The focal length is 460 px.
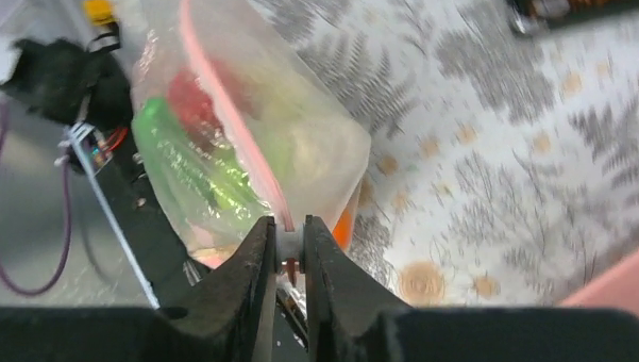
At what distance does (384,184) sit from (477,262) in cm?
10.8

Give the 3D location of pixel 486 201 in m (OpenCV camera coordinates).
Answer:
(0.147, 0.018, 0.415)

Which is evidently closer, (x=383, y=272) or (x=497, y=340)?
(x=497, y=340)

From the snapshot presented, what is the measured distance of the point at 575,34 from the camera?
413 millimetres

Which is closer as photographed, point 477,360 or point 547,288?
point 477,360

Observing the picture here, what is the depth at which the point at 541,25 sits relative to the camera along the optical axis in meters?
0.393

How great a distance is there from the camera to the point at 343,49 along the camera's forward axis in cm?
48.9

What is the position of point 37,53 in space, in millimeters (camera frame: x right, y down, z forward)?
(-290, -130, 450)

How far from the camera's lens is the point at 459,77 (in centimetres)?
44.1

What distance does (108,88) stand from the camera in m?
0.529

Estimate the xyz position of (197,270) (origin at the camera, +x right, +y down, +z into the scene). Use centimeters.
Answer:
(-13.4, 9.8, 49.9)

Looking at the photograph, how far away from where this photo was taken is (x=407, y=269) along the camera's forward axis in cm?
42.8

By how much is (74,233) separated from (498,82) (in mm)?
521

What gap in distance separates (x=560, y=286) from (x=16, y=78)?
541mm

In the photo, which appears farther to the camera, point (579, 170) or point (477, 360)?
point (579, 170)

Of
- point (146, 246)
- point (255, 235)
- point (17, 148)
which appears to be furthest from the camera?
point (17, 148)

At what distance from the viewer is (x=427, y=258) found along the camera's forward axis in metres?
0.424

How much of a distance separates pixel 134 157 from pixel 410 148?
1.062 ft

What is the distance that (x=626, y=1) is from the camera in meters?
0.374

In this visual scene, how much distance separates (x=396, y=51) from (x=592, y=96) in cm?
17.9

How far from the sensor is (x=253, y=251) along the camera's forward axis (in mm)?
107

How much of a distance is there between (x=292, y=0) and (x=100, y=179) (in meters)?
0.327

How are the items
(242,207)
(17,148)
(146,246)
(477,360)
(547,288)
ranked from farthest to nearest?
(17,148) > (146,246) > (547,288) > (242,207) > (477,360)
